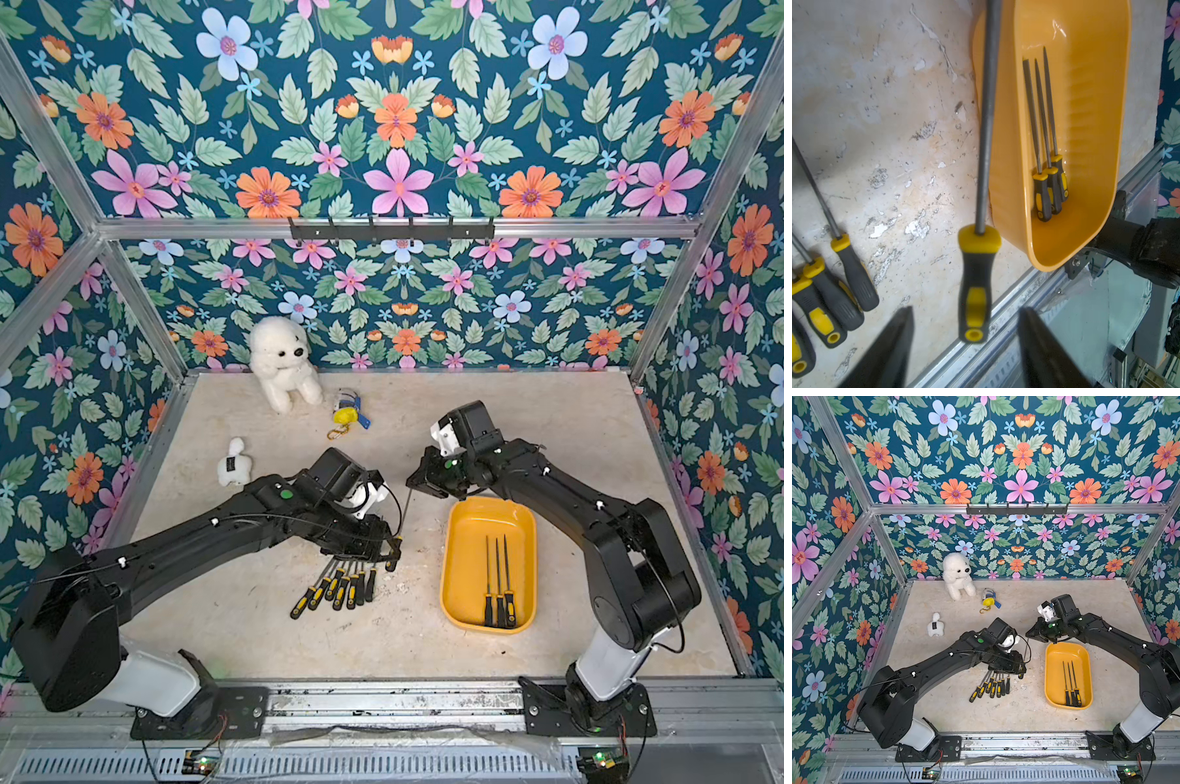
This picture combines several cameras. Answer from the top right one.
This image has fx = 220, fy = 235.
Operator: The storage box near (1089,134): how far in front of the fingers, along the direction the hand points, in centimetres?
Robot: 20.8 cm
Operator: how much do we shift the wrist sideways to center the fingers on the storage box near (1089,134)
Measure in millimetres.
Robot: 147 mm to the right
